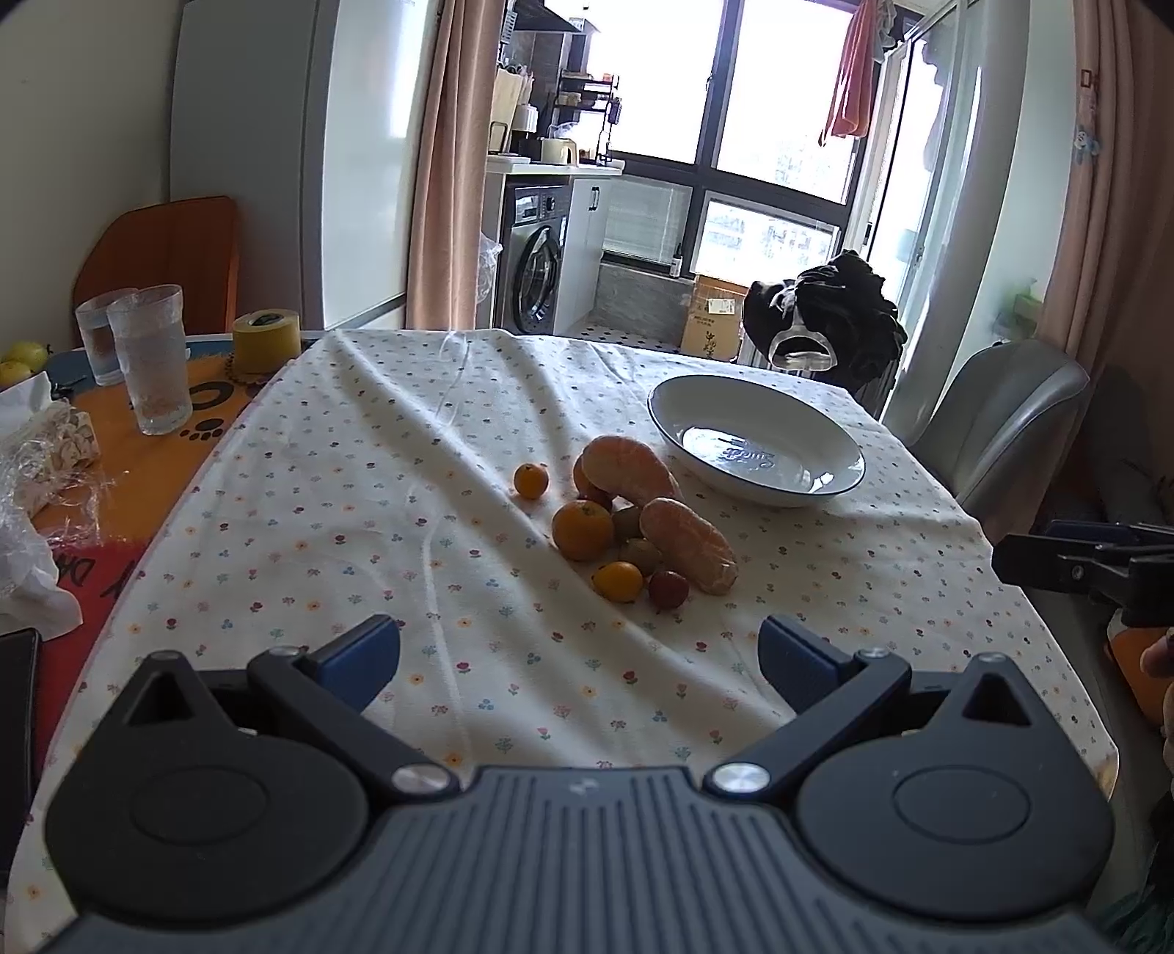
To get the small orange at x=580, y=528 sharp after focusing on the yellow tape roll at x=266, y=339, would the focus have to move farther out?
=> no
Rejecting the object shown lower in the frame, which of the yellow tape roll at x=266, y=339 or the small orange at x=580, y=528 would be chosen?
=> the yellow tape roll
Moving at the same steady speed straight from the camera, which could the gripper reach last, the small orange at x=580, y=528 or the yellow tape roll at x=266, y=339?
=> the yellow tape roll
